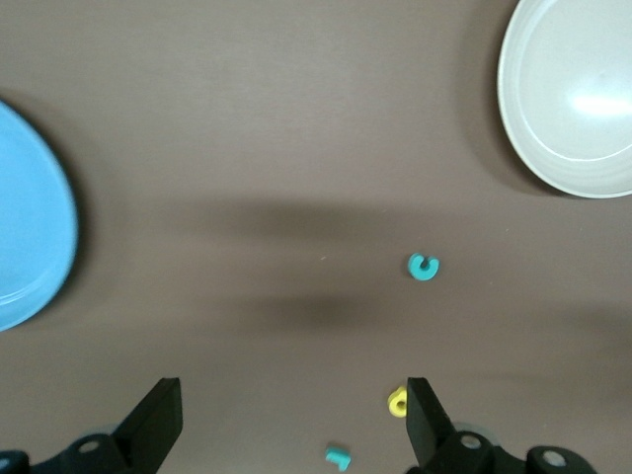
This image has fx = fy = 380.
Question: The spot at pixel [240, 300] — depth?
A. 33.7cm B. 54.3cm
Answer: A

Question: how far between the spot at pixel [613, 253] and the spot at pixel [459, 385]
A. 2.7cm B. 5.2cm C. 19.2cm D. 10.0cm
Answer: C

Question: Find the distance between the spot at pixel [147, 341] and the spot at pixel [112, 460].
A. 12.7cm B. 26.3cm
Answer: B

Question: I'd like the distance from the camera to the spot at pixel [613, 253].
A. 154.6cm B. 74.3cm C. 35.7cm
Answer: C

